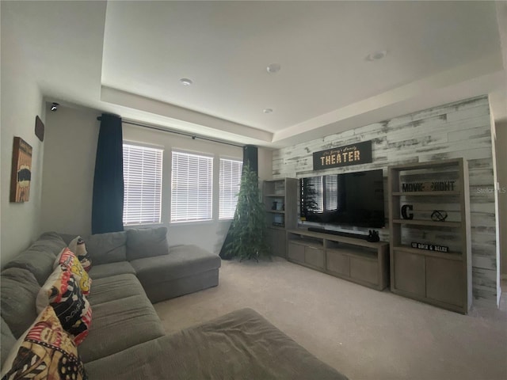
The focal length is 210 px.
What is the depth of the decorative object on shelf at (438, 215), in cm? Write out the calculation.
Opposite edges: (430, 215), (447, 215)
Physical span ≈ 22.6 cm
Apparent span = 447 − 430 = 17 px
Depth = focal length × physical span / apparent span = 210 × 22.6 / 17 = 279.2 cm
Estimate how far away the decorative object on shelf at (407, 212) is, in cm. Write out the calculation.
Opposite edges: (407, 204), (407, 219)
Physical span ≈ 21.9 cm
Apparent span = 219 − 204 = 15 px
Depth = focal length × physical span / apparent span = 210 × 21.9 / 15 = 306.6 cm
